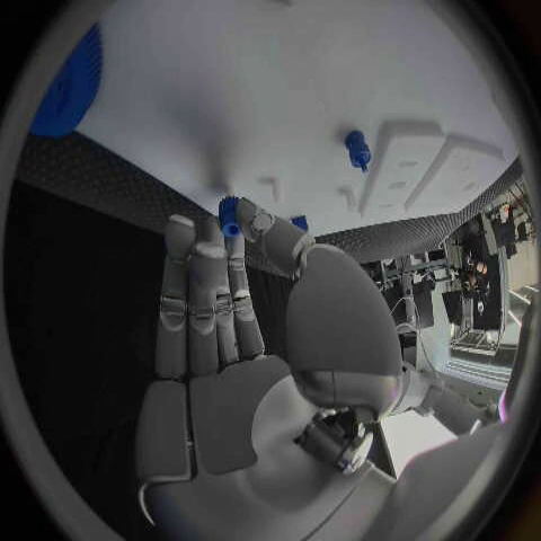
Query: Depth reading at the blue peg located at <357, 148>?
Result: 0.071 metres
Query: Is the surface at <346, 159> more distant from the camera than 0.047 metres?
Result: yep
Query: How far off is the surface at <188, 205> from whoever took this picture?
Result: 0.139 metres
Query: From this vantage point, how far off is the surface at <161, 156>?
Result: 0.077 metres
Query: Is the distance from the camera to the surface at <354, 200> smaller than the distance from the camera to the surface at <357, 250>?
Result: yep
